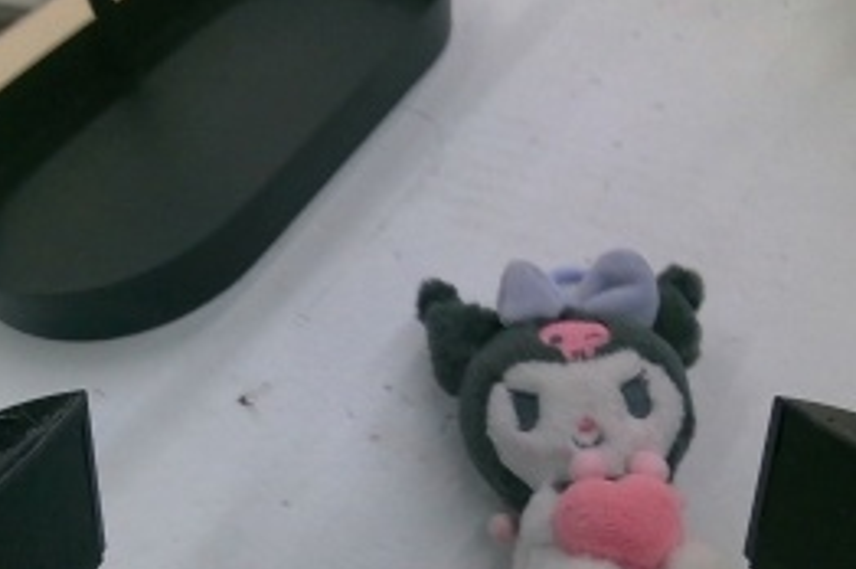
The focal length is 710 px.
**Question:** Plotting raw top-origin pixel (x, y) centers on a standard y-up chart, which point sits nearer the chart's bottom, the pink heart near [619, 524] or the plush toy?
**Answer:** the plush toy

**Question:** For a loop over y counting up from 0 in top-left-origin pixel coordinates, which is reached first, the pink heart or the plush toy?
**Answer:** the plush toy

